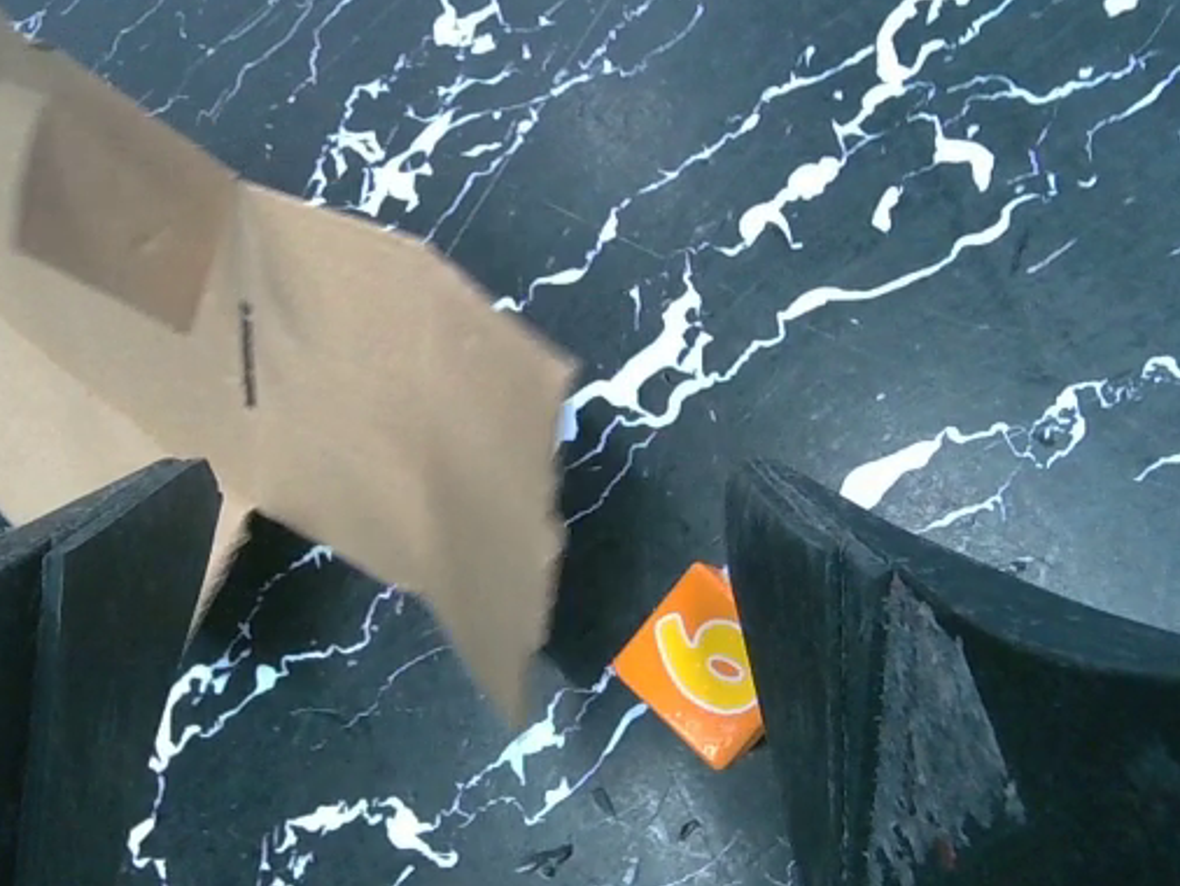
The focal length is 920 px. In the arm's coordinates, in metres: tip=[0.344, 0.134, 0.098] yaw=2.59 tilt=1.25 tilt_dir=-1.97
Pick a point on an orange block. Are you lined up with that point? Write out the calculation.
Orange block: at (686, 665)
Going straight down, the gripper lands at: (605, 550)
Offset right in the image ~ 0.024 m
Offset up in the image ~ -0.028 m
Image right, in the arm's axes = (cos(yaw), sin(yaw)) = (cos(2.59), sin(2.59)) = (-0.852, 0.524)
Image up, in the arm's axes = (-sin(yaw), cos(yaw)) = (-0.524, -0.852)
Move = offset right * image right + offset up * image up = 0.024 * (-0.852, 0.524) + (-0.028) * (-0.524, -0.852) = (-0.006, 0.036) m
New position = tip + move = (0.344, 0.134) + (-0.006, 0.036) = (0.338, 0.170) m
Length of the move = sqrt((-0.006)**2 + 0.036**2) = 0.036 m
Lined up (within 0.02 m)? 0.036 >= 0.02, so no
